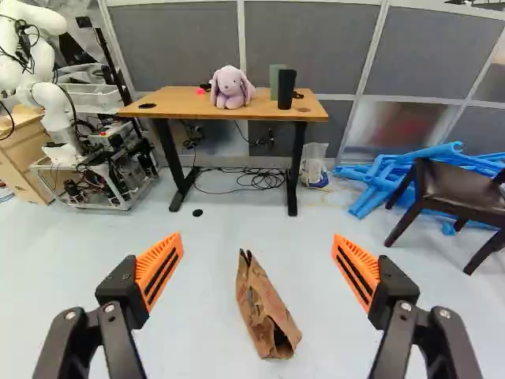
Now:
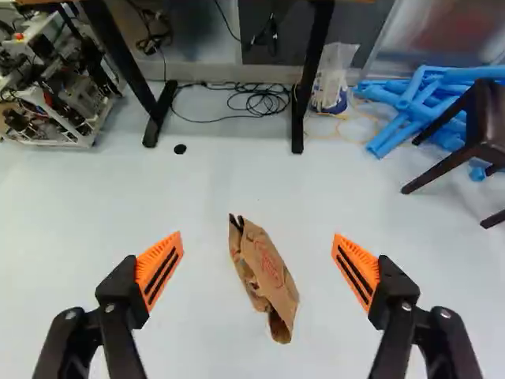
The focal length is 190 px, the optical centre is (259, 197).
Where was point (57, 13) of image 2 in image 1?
[130, 122]
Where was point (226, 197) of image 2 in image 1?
[234, 249]
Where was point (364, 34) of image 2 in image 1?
[332, 137]
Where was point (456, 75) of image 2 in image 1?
[405, 158]
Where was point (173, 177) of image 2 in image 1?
[190, 233]
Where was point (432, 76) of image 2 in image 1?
[388, 160]
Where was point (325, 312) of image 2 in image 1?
[330, 360]
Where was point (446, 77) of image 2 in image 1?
[398, 160]
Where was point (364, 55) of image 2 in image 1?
[335, 149]
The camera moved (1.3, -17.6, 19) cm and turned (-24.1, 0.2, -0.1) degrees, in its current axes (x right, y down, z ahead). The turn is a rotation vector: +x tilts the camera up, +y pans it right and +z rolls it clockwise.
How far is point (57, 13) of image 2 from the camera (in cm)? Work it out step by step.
Match in image 1: (130, 122)
Lens distortion: too large to triangulate
Depth by eye: about 79.4 cm
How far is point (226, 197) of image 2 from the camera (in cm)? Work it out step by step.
Match in image 1: (234, 249)
Lens distortion: small
Without the rotation = (234, 249) rotated by (24.1, -0.2, 0.1) degrees = (234, 168)
Shift in y = 168 - 197 = -29 px
Pixels from centre = 168 - 197 = -29 px
Depth = (focal length * move down - pixels from centre * move ahead) / shift = (190 * (-17.6) - (-29) * 19) / (-29) = (-3344 - (-551)) / (-29) = -2793 / (-29) = 96.3 cm
